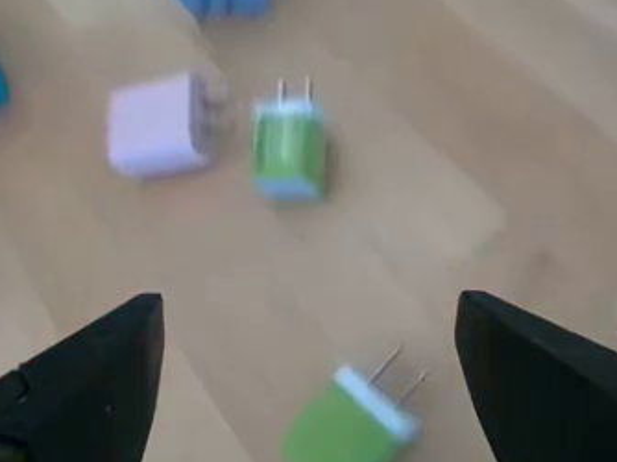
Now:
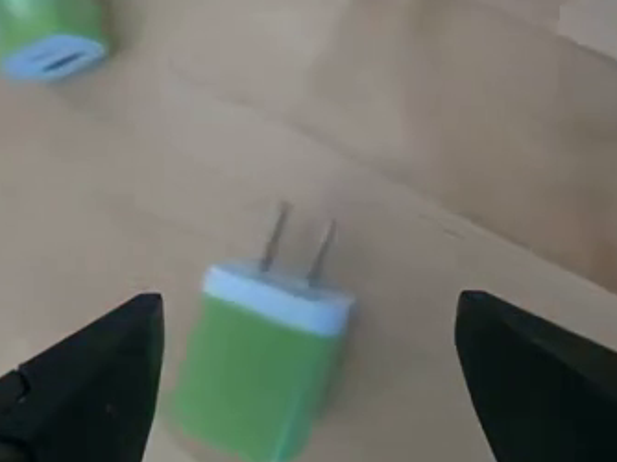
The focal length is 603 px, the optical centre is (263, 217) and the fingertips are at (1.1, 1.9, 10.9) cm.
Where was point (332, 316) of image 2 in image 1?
[406, 430]
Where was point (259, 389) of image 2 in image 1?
[346, 453]
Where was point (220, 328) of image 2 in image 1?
[338, 406]
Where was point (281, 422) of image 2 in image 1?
out of view
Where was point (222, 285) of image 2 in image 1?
[346, 379]
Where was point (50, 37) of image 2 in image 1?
[294, 181]
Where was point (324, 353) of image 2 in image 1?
[397, 450]
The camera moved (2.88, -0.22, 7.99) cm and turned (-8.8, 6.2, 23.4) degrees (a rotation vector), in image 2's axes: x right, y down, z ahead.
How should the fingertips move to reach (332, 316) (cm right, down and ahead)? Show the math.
Same point in image 1: (406, 430)
Lens distortion: small
Corrected for the turn = (406, 430) rotated by (8.8, -6.2, -23.4) degrees = (387, 273)
Disparity in x = 387 - 332 = 55 px
Pixels from centre = 387 - 263 = 124 px
Depth = (focal length × move right - pixels from centre × move ahead) / disparity = (603 × 2.88 - 124 × 7.99) / 55 = (1736.64 - 990.76) / 55 = 745.88 / 55 = 13.6 cm
Right of the camera = (x - centre x) × depth / focal length = (332 - 263) × 13.6 / 603 = 1.6 cm
Down from the camera = (y - centre y) × depth / focal length = (316 - 217) × 13.6 / 603 = 2.2 cm
From the fingertips = (right, down, depth) - fingertips = (1.6, 2.2, 13.6) - (1.1, 1.9, 10.9) = (0.5, 0.3, 2.7) cm
Between the fingers? no
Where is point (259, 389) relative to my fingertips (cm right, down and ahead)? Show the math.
Same point in image 1: (346, 453)
Lens distortion: small
Corrected for the turn = (346, 453) rotated by (8.8, -6.2, -23.4) degrees = (344, 315)
Disparity in x = 344 - 259 = 85 px
Pixels from centre = 344 - 263 = 81 px
Depth = (focal length × move right - pixels from centre × move ahead) / disparity = (603 × 2.88 - 81 × 7.99) / 85 = (1736.64 - 647.19) / 85 = 1089.45 / 85 = 12.8 cm
Right of the camera = (x - centre x) × depth / focal length = (259 - 263) × 12.8 / 603 = -0.1 cm
Down from the camera = (y - centre y) × depth / focal length = (389 - 217) × 12.8 / 603 = 3.7 cm
From the fingertips = (right, down, depth) - fingertips = (-0.1, 3.7, 12.8) - (1.1, 1.9, 10.9) = (-1.2, 1.8, 1.9) cm
Between the fingers? no
